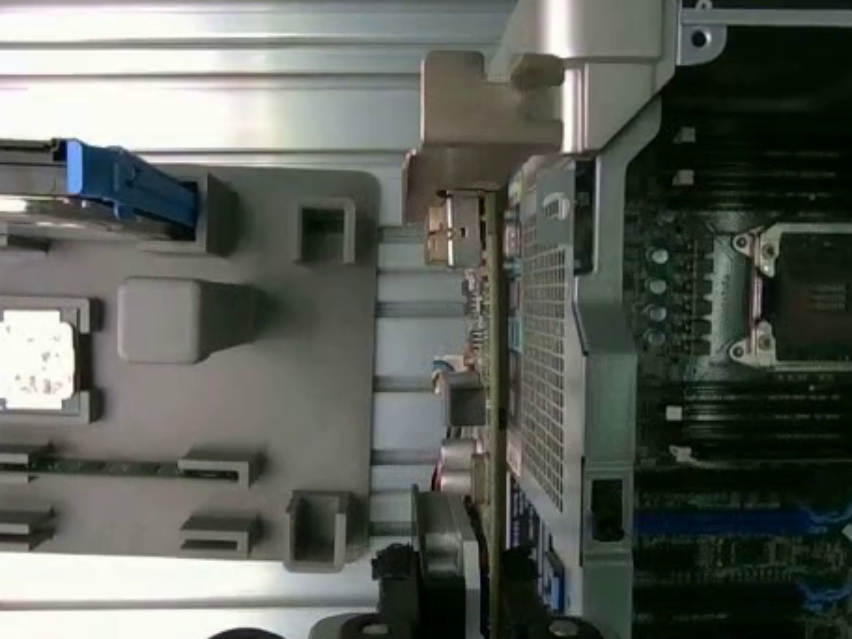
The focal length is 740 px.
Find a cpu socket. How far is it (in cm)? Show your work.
Location: (830, 286)
Edge pixels: (824, 225), (824, 369)
Size in the image = 369 - 225 = 144 px
Physical size ~ 7.4 cm
Depth = focal length * physical size / size in the image = 740 * 7.4 / 144 = 38.0 cm
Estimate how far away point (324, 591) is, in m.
0.403
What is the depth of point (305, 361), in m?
0.390
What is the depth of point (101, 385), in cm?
38.6
